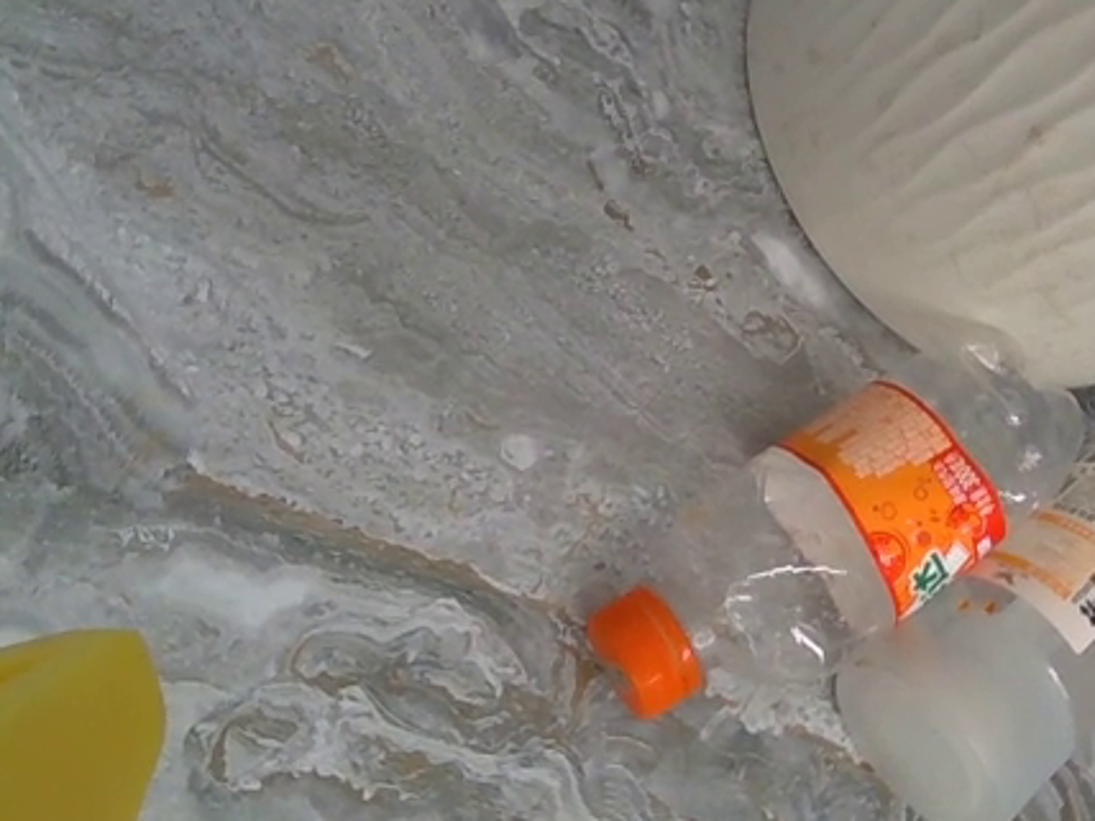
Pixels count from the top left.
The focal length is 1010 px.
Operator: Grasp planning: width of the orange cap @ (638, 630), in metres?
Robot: 0.019 metres, roughly.
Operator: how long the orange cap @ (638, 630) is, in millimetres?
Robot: around 30 millimetres
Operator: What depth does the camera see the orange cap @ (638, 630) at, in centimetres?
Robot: Close to 25.2 centimetres.
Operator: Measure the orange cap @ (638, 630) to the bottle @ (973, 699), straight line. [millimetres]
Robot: Looks like 92 millimetres.
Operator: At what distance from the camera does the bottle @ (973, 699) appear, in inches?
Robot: Maybe 10.4 inches.
